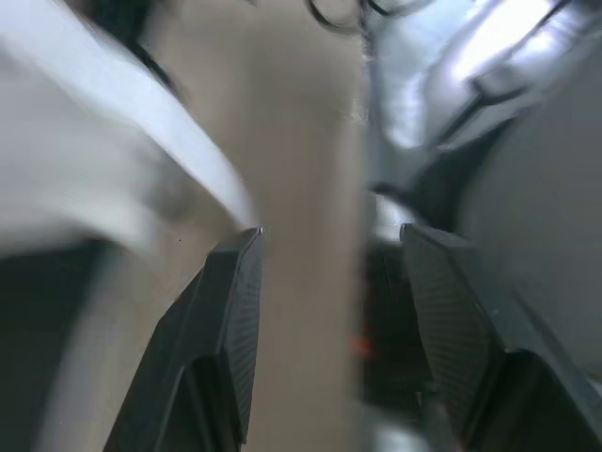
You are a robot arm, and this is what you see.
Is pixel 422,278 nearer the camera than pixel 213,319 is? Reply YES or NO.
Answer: NO
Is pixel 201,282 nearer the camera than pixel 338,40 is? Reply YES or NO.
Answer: YES
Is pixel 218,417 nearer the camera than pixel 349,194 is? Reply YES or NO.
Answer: YES
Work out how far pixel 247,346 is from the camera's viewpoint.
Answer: 75 mm
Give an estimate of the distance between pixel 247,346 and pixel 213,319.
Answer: 14 mm
